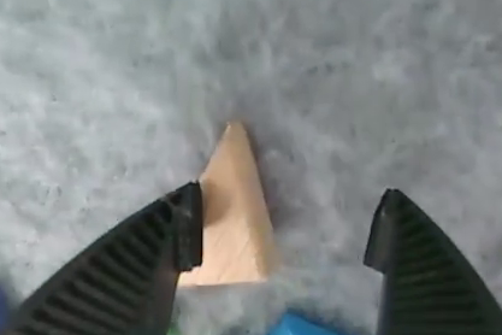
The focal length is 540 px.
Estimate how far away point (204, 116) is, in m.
0.119
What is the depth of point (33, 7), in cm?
11.1
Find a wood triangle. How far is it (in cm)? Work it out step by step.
Pixel: (231, 205)
Edge pixels: (225, 283), (252, 148)
Size in the image = √((252 − 225)² + (283 − 148)²) = 138 px
Actual size ≈ 3.1 cm
Depth = focal length × actual size / size in the image = 540 × 3.1 / 138 = 12.1 cm
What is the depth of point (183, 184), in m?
0.126
